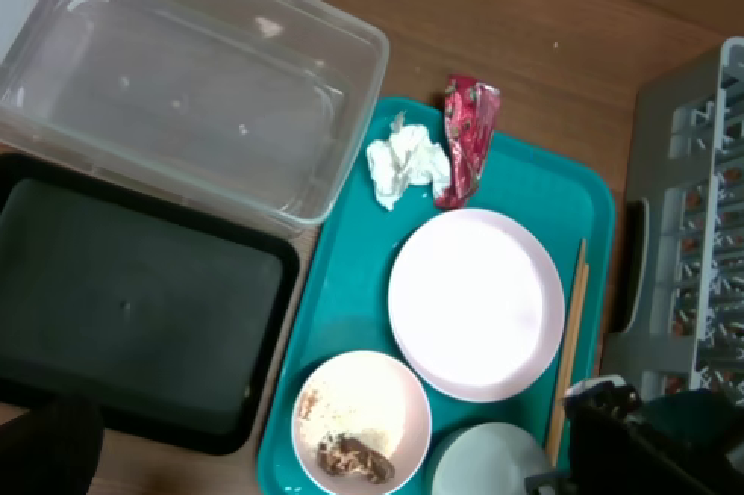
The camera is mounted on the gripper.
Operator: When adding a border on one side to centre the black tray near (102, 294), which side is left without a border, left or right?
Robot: right
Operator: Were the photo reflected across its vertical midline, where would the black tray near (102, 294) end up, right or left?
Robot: right
